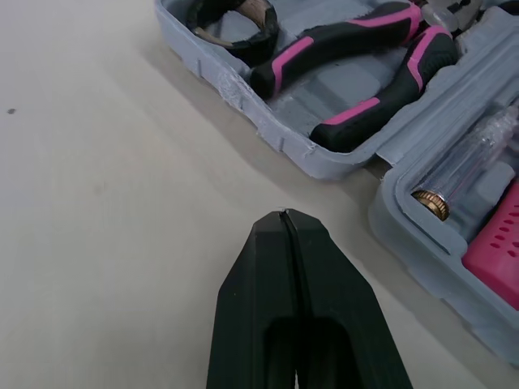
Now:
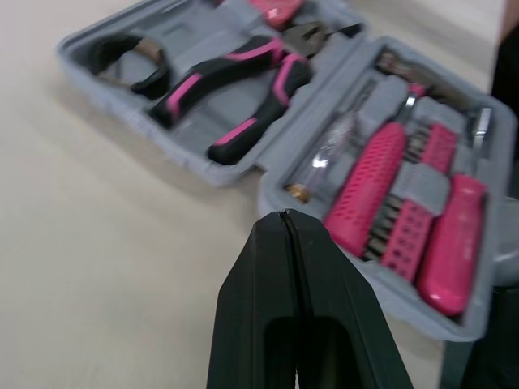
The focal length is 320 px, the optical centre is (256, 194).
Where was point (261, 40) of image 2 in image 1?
[395, 6]
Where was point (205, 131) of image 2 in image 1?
[311, 108]
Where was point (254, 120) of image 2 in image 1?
[376, 101]
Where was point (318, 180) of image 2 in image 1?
[461, 191]
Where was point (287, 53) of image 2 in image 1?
[427, 25]
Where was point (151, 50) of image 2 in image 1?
[257, 9]
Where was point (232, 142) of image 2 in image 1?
[346, 124]
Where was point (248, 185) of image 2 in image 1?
[359, 187]
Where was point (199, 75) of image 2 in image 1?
[311, 39]
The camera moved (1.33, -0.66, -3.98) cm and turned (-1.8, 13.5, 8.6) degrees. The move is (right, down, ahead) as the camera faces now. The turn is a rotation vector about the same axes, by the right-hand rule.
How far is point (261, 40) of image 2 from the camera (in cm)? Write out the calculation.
Match in image 1: (395, 6)
Lens distortion: small
Without the rotation = (395, 6) rotated by (1.8, -13.5, -8.6) degrees = (286, -8)
Disparity in y = -8 − 40 = -48 px
Pixels from centre = -8 − 194 = -202 px
Depth = (focal length × move down − pixels from centre × move ahead) / disparity = (320 × (-0.66) − (-202) × (-3.98)) / (-48) = (-211.2 − 803.96) / (-48) = -1015.16 / (-48) = 21.1 cm
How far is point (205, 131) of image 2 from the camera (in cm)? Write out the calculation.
Match in image 1: (311, 108)
Lens distortion: small
Without the rotation = (311, 108) rotated by (1.8, -13.5, -8.6) degrees = (221, 96)
Disparity in y = 96 − 131 = -35 px
Pixels from centre = 96 − 194 = -98 px
Depth = (focal length × move down − pixels from centre × move ahead) / disparity = (320 × (-0.66) − (-98) × (-3.98)) / (-35) = (-211.2 − 390.04) / (-35) = -601.24 / (-35) = 17.2 cm
